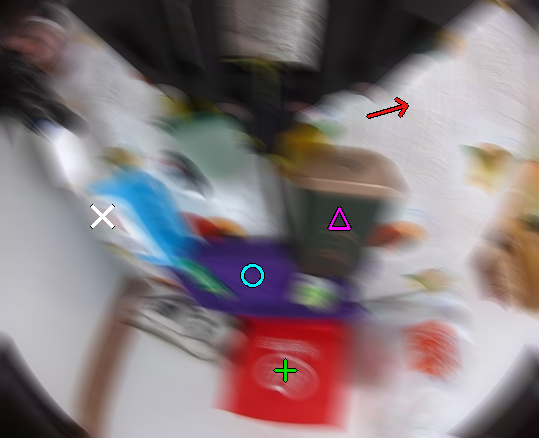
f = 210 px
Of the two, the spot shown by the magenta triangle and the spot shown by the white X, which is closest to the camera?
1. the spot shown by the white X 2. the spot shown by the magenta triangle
2
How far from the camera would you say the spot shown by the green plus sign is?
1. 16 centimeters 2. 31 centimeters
2
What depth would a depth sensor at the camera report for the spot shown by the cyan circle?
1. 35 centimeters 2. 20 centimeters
1
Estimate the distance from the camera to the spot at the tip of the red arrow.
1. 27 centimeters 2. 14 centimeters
2
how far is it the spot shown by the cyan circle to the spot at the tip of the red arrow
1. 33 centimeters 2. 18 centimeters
1
